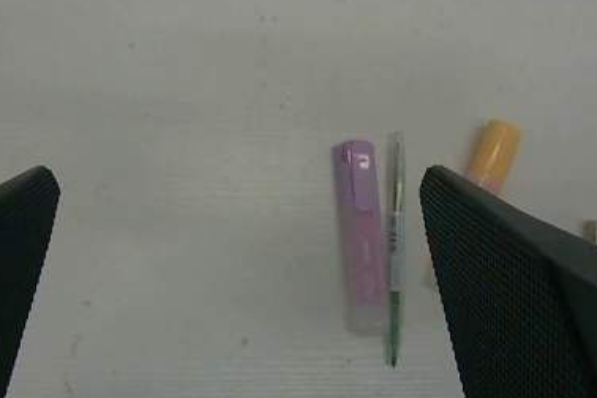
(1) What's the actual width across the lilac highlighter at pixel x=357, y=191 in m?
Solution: 0.025 m
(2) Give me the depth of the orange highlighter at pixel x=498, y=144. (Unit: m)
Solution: 0.404 m
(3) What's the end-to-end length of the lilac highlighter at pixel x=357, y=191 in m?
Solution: 0.117 m
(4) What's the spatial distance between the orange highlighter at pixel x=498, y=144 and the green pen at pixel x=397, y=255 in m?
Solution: 0.101 m
